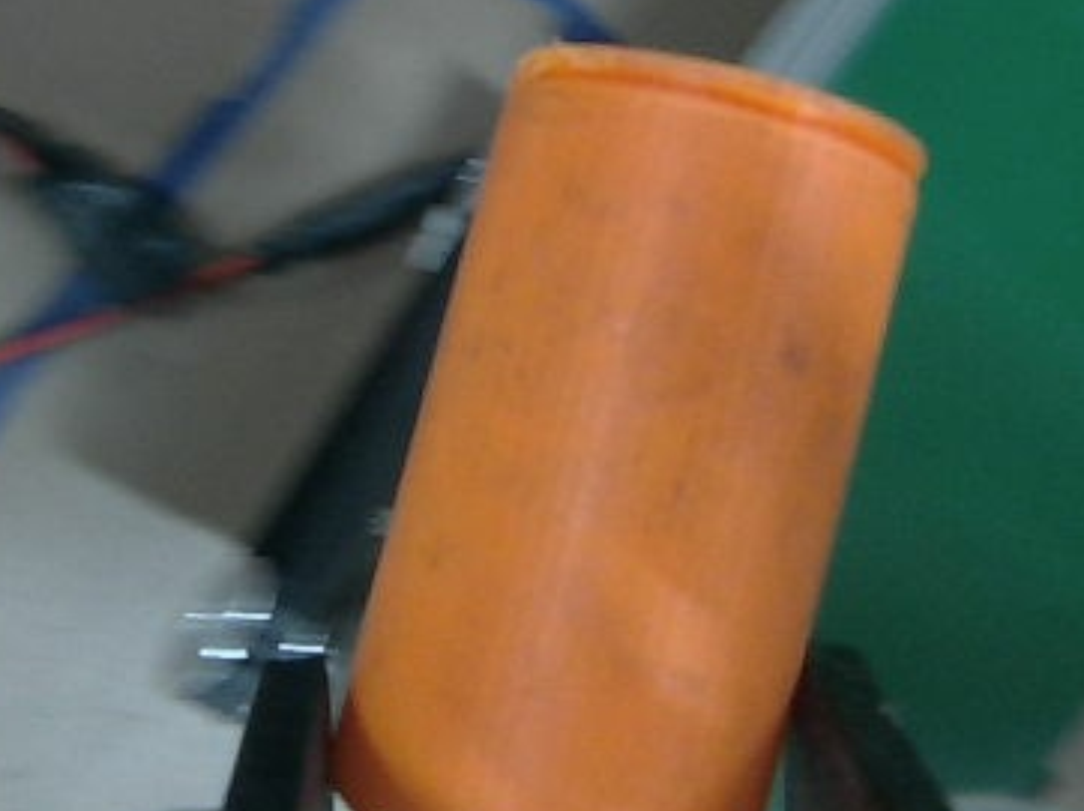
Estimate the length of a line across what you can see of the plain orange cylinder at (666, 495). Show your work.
Physical span: about 4.5 cm
Edges: (417, 433), (835, 538)
Span in pixels = sqrt((835 - 417)^2 + (538 - 433)^2) = 431 px
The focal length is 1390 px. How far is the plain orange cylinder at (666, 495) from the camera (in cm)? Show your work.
Distance from the camera = focal length * physical span / span in pixels = 1390 * 4.5 / 431 = 14.5 cm
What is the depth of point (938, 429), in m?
0.285
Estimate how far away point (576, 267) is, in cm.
13.8
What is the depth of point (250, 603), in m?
0.255
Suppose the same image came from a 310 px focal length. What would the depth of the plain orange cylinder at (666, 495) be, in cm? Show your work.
Distance from the camera = focal length * physical span / span in pixels = 310 * 4.5 / 431 = 3.2 cm
